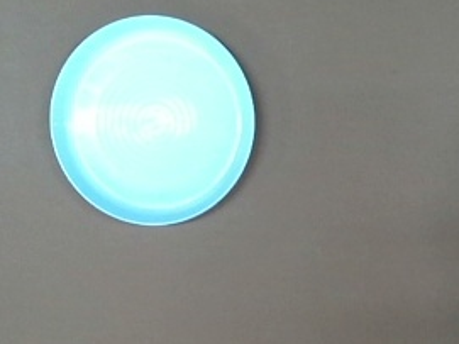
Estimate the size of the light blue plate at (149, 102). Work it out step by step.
Real size ≈ 18.5 cm
Edge pixels: (152, 16), (152, 224)
Size in the image = 224 - 16 = 208 px
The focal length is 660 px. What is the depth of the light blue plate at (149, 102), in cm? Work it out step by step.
Distance from the camera = focal length · real size / size in the image = 660 · 18.5 / 208 = 58.7 cm
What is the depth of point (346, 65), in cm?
59.4
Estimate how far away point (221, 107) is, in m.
0.595
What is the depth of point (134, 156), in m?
0.605
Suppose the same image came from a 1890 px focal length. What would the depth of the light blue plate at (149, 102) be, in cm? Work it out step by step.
Distance from the camera = focal length · real size / size in the image = 1890 · 18.5 / 208 = 168.1 cm
